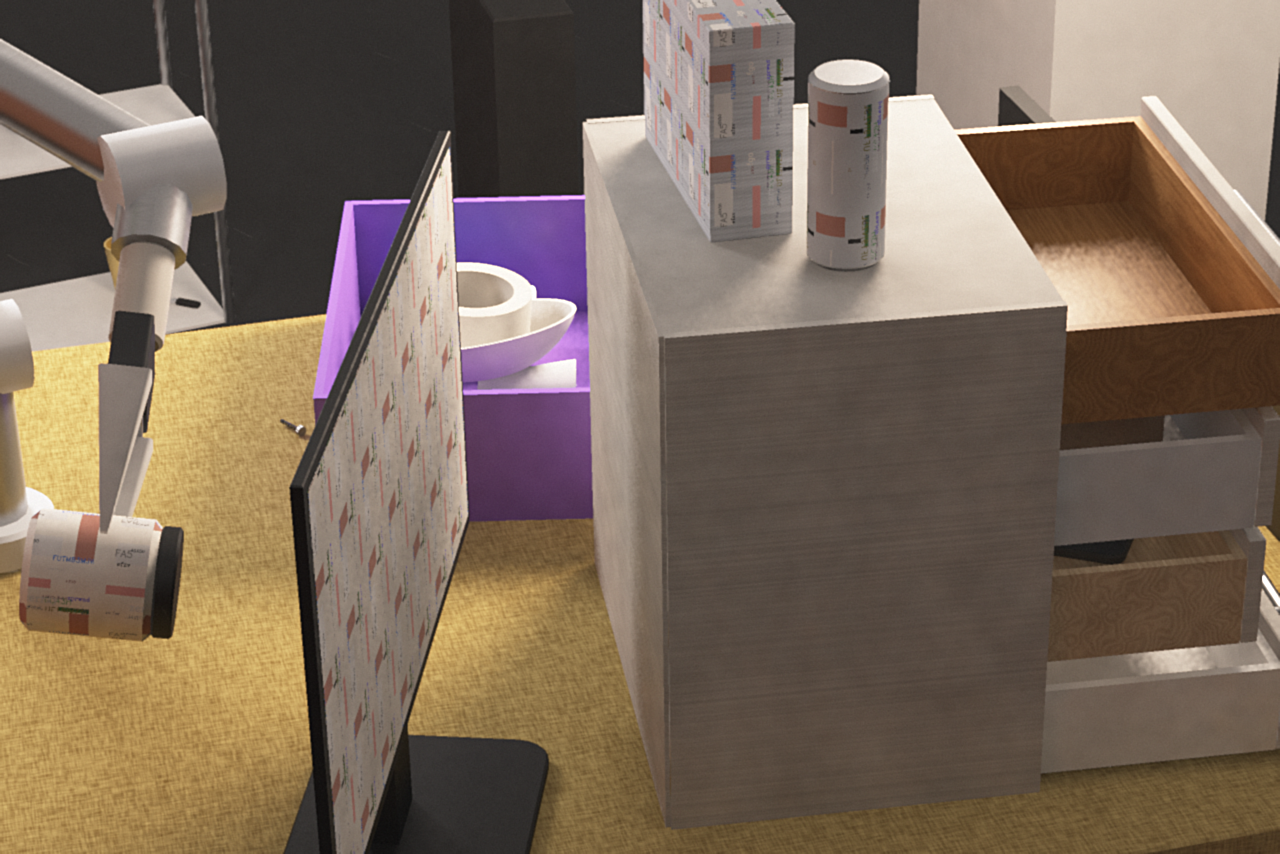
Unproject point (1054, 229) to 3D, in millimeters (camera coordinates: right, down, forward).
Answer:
(318, -151, 2249)

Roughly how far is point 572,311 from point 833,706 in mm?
619

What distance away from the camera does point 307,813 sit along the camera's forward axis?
207.6cm

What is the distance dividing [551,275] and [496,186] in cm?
191.2

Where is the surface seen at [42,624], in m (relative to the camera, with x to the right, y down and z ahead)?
(-0.418, 0.138, 2.052)

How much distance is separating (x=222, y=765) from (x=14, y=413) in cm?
39.7

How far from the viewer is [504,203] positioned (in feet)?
9.021

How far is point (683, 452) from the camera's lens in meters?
1.928

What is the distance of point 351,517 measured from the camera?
178.0 centimetres

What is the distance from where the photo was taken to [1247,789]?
2.101 m

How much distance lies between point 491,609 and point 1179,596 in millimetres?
569

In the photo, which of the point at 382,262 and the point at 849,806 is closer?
the point at 849,806

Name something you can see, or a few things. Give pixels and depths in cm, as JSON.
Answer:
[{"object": "can", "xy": [847, 165], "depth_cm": 193.1}]

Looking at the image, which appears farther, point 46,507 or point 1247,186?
point 1247,186

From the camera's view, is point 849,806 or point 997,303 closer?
point 997,303

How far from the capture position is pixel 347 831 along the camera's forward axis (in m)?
1.800

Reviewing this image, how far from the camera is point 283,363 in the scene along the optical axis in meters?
2.724

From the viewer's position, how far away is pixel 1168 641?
2.073 metres
